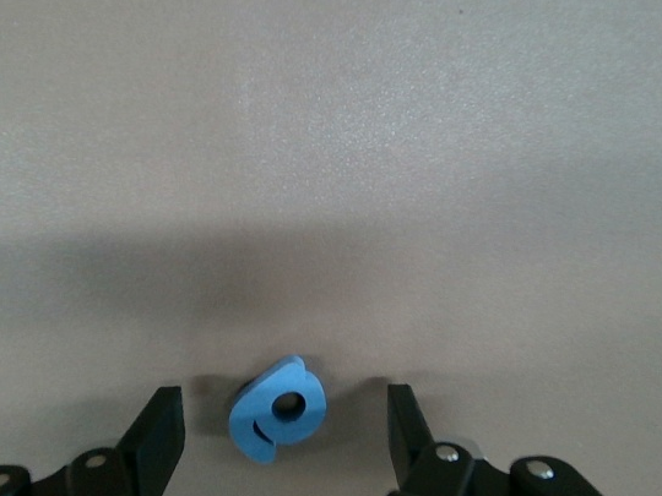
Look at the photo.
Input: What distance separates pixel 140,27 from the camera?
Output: 0.145 m
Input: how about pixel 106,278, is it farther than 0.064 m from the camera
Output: Yes
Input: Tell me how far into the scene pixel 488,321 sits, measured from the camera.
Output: 0.160 m
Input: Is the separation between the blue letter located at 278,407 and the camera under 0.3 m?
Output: Yes
